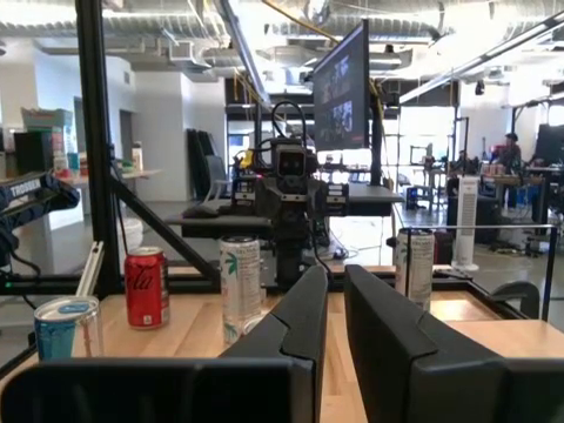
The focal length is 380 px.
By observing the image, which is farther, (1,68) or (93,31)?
(1,68)

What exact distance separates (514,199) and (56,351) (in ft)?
17.869

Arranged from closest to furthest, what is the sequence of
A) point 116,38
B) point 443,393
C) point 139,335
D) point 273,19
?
point 443,393
point 139,335
point 273,19
point 116,38

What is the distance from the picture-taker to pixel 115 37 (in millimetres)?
4616

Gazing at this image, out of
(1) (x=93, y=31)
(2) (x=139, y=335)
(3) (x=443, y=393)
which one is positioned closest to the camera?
(3) (x=443, y=393)

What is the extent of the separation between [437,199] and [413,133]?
95.1 centimetres

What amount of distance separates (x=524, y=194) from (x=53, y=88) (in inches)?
239.24

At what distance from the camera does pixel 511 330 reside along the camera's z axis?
1.589ft

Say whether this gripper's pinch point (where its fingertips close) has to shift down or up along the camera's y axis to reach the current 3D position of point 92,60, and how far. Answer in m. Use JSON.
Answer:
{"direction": "up", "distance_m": 0.288}

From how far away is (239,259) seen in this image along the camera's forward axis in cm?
53.7

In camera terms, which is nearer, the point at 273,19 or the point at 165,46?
the point at 273,19

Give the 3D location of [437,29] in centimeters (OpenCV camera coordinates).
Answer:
(174.8, -203.4, 416.7)

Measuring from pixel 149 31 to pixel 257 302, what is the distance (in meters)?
4.689

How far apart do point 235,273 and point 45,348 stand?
0.245 metres

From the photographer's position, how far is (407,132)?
507.6 cm

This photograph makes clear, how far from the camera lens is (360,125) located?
44.65 inches

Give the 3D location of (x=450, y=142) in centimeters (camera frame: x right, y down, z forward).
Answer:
(227.1, -92.4, 500.0)

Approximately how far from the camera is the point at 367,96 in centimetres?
110.1

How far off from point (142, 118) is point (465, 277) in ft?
17.119

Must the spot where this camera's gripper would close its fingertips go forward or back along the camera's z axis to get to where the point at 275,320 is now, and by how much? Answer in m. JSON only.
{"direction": "back", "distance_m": 0.036}

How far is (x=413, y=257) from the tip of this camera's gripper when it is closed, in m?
0.446

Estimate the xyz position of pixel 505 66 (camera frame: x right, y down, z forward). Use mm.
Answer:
(3010, -1950, 4937)

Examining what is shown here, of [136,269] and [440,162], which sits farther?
[440,162]

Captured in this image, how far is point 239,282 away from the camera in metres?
0.543

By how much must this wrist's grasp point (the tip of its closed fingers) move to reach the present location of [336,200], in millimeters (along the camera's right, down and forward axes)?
(71, -37, 491)

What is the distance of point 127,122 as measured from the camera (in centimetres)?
522.8

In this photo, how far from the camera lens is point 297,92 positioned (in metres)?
5.122
